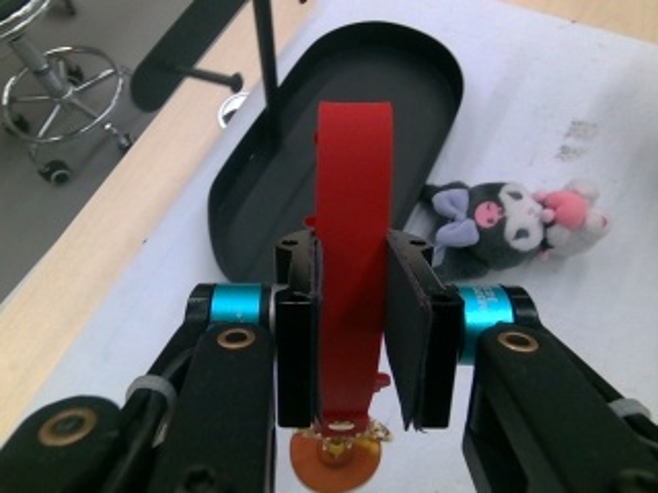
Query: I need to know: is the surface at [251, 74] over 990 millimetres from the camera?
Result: Nope
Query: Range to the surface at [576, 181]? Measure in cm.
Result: 33.4 centimetres
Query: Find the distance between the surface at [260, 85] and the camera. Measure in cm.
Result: 44.7 centimetres
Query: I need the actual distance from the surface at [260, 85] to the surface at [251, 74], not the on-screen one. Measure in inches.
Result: 1.6 inches
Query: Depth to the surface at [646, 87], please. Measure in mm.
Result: 431 millimetres
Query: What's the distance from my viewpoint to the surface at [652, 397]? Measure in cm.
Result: 31.8 centimetres
